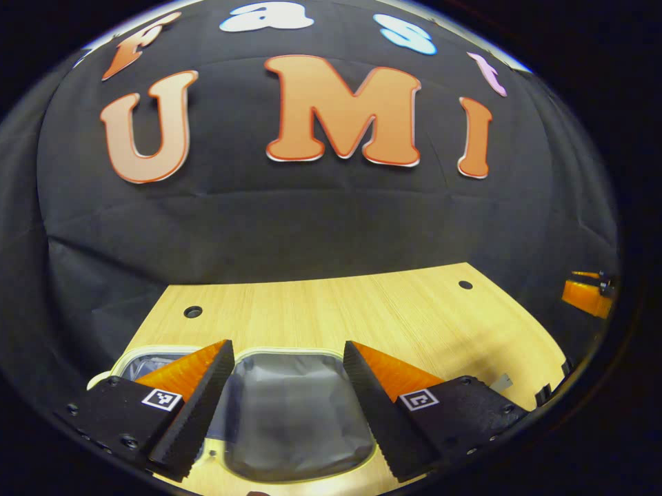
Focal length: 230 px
### In terms of depth, which comes first from the camera: point (336, 288) or the open suitcase at pixel (297, 414)?
The open suitcase at pixel (297, 414).

### Is the gap between the camera and point (340, 337) smaller than 0.9 metres? (yes/no)
Yes.

### Does point (274, 198) or point (332, 240) sit farther from the camera?
Point (332, 240).

### Determine whether point (392, 145) is located at a distance greater than 0.9 metres from the camera. (yes/no)
No.

### How far away does point (445, 201) sit from the point where this was shot (m)?
0.604 metres.

### What distance is point (428, 273) from the camera at (m)?
0.711 metres.

